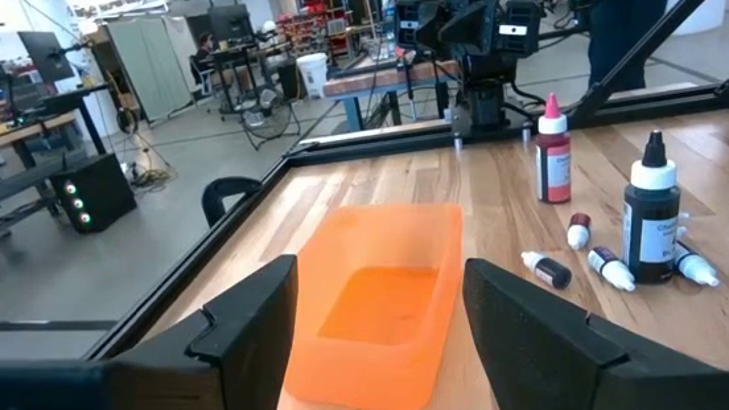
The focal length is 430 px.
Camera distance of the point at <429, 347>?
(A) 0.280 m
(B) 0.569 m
(A)
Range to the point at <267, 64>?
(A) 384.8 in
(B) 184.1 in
(B)
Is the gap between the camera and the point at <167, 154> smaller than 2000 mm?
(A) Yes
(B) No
(B)
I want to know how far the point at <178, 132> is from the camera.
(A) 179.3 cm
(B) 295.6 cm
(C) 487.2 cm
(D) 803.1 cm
(C)
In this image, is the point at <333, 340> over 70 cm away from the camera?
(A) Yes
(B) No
(B)
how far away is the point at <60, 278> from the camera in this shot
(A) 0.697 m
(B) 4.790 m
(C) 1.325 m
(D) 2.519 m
(D)
